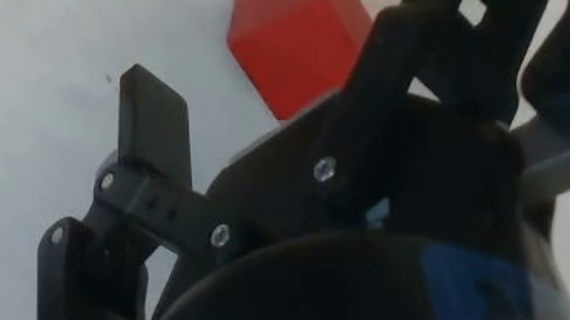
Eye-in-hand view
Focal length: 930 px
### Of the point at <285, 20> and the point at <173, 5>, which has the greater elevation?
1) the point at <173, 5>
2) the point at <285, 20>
2) the point at <285, 20>

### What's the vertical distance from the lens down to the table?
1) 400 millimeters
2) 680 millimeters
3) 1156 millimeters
1) 400 millimeters

